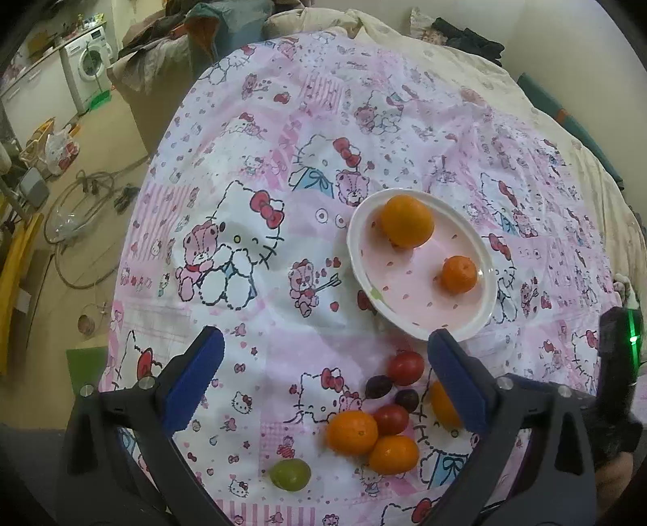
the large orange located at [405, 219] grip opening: 6.1 cm
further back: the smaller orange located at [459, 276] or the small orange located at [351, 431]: The smaller orange
